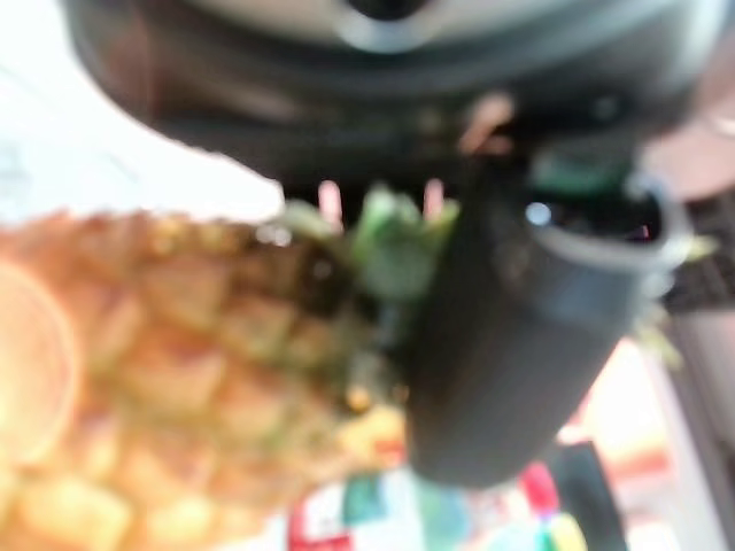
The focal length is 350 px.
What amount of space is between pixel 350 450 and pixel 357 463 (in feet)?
0.041

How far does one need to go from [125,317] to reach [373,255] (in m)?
0.047

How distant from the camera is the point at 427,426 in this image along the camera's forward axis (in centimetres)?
6.9

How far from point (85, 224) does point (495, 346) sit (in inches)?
2.95

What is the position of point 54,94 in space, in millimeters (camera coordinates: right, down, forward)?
(-161, -96, 170)

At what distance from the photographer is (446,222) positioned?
74mm

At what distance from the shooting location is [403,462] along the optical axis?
0.080m

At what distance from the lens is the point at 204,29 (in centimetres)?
4.2

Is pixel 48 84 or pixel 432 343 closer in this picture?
pixel 432 343

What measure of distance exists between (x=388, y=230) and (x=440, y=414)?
0.127ft

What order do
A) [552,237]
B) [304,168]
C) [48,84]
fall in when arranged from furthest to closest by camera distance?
[48,84], [304,168], [552,237]

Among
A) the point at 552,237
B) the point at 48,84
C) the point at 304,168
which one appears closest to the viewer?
the point at 552,237

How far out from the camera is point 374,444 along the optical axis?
8.0 centimetres

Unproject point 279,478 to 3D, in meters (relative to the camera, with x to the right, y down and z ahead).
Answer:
(-0.021, 0.039, 0.073)

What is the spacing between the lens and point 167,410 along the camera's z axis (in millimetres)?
63

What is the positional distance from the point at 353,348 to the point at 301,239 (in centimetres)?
2.7

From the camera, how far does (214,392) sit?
0.216ft

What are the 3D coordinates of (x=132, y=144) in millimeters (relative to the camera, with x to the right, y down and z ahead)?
(-152, -88, 214)

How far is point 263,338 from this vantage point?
0.230 feet

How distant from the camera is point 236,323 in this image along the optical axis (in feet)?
0.225

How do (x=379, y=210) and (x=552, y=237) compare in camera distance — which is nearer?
(x=552, y=237)
